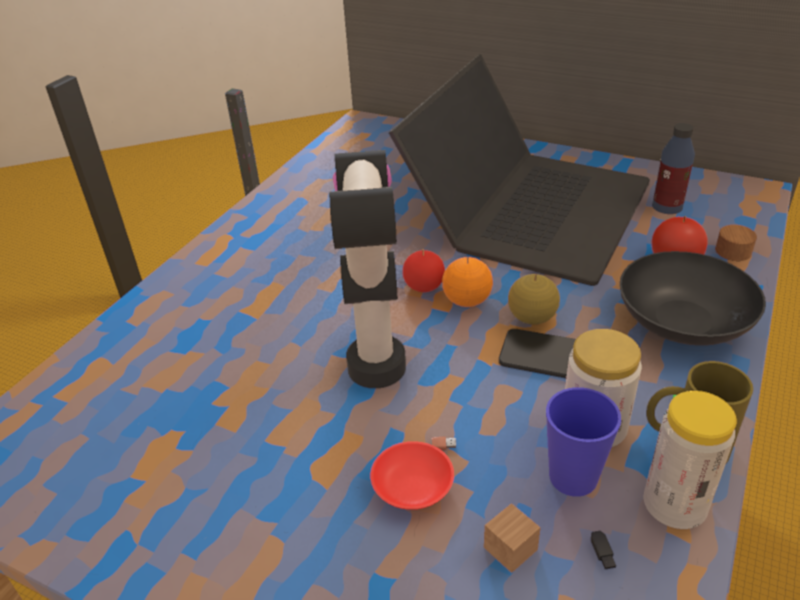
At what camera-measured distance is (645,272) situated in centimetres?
110.8

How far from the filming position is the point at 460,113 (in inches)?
50.99

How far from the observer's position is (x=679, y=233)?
1117 mm

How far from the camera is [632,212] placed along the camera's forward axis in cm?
127.5

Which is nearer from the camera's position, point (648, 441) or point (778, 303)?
point (648, 441)

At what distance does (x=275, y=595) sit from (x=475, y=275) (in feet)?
1.688

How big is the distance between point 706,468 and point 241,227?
2.872ft

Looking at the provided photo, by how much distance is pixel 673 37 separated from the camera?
1317 millimetres

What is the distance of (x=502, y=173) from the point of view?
1.363 meters

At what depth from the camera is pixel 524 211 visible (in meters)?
1.290

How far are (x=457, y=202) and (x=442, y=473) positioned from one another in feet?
1.731

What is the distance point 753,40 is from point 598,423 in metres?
0.817

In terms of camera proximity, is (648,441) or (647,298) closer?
(648,441)

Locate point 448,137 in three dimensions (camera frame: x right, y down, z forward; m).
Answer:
(0.082, -0.275, 1.255)

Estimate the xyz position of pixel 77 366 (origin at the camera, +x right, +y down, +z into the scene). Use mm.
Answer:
(-454, 94, 1046)

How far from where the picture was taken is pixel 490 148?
1.348 meters

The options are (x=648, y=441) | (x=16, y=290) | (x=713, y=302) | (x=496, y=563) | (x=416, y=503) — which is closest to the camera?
(x=496, y=563)
